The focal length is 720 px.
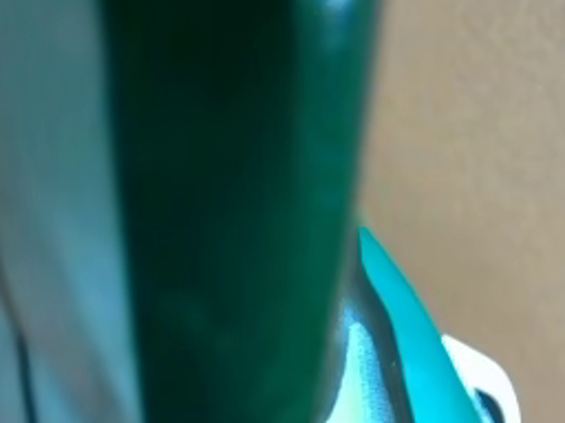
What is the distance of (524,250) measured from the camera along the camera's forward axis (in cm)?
25.0

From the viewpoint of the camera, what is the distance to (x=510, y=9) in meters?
0.191

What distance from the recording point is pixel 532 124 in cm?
21.3

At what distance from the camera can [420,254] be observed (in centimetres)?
27.5

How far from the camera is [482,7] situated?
0.193m

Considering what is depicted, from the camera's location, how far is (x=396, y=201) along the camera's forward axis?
0.858 feet

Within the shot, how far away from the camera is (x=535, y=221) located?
23.9 cm

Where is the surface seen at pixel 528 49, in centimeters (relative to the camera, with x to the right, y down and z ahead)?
(6.2, -4.2, 19.7)

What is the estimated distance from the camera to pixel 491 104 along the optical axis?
214 mm

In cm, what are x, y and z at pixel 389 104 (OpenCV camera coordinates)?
(3.2, -3.3, 23.0)

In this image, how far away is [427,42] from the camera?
0.680 ft

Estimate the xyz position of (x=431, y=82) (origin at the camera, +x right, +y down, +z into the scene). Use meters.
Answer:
(0.042, -0.038, 0.217)
